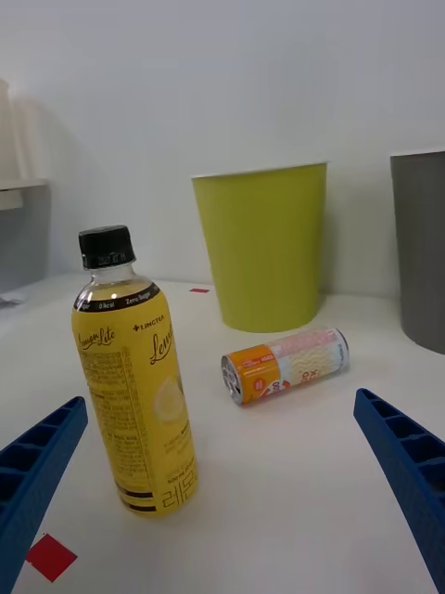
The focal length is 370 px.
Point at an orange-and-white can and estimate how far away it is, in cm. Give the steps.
Pixel: (286, 363)
Opposite edges: (224, 383), (347, 343)
Apparent size = sqrt((347 - 224)^2 + (383 - 343)^2) = 129 px
Real size: about 14.0 cm
Depth = focal length * real size / apparent size = 370 * 14.0 / 129 = 40.2 cm
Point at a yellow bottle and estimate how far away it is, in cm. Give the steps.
Pixel: (136, 380)
Opposite edges: (87, 380), (177, 362)
Apparent size = sqrt((177 - 87)^2 + (380 - 362)^2) = 92 px
Real size: about 5.8 cm
Depth = focal length * real size / apparent size = 370 * 5.8 / 92 = 23.3 cm
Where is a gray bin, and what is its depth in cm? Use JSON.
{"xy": [423, 246], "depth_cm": 39.9}
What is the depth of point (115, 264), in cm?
21.6
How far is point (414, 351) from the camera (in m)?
0.439
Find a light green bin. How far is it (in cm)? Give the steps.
Pixel: (263, 246)
Opposite edges: (258, 171), (277, 331)
Apparent size = sqrt((277 - 258)^2 + (331 - 171)^2) = 161 px
Real size: about 22.8 cm
Depth = focal length * real size / apparent size = 370 * 22.8 / 161 = 52.4 cm
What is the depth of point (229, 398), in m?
0.396
